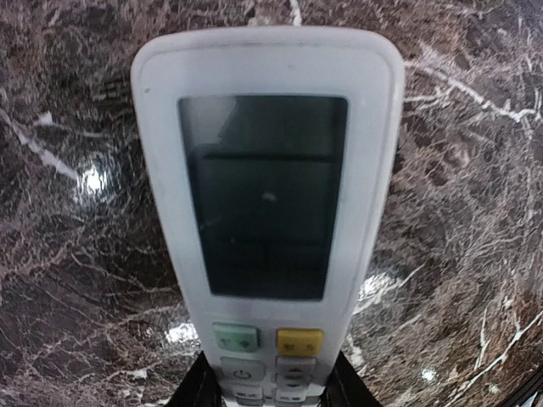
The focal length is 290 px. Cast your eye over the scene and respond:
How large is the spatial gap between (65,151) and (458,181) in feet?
0.718

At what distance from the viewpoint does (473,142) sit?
0.155 m

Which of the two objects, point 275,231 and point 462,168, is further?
point 462,168

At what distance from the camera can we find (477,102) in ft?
0.502

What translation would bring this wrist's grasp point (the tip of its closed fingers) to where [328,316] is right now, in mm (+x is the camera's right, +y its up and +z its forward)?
(11, 30, -34)

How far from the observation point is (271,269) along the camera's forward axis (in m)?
0.055

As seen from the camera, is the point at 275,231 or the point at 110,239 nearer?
the point at 275,231

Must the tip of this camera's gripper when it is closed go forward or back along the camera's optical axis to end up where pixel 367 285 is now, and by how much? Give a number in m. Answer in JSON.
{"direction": "forward", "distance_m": 0.056}

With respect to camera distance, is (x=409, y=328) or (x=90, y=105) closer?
(x=90, y=105)

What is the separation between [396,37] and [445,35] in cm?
4.7

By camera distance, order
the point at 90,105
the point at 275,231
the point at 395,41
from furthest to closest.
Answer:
the point at 395,41 > the point at 90,105 > the point at 275,231

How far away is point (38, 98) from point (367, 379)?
0.175 meters

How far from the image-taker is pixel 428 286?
6.24 inches

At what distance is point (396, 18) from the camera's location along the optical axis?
135 millimetres

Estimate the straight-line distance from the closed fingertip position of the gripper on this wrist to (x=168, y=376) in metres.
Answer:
0.079

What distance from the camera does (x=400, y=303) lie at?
155 millimetres

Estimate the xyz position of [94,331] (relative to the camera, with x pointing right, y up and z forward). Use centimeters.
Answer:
(-8.8, -6.6, 12.3)

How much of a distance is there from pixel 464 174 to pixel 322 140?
0.164m

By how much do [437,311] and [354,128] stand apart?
0.180m

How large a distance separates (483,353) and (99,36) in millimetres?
357

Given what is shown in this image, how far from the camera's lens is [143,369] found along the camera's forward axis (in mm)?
130

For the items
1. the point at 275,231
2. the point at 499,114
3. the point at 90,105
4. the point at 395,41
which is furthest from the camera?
the point at 499,114

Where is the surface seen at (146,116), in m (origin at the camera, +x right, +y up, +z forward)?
(-0.019, 0.014, 0.044)

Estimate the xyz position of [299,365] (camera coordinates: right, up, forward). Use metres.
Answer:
(0.009, -0.042, 0.068)

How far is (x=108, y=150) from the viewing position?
0.117 metres

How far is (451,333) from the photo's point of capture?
170 millimetres

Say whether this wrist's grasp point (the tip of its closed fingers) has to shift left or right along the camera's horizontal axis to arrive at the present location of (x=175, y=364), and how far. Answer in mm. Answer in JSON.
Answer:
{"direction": "left", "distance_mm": 49}
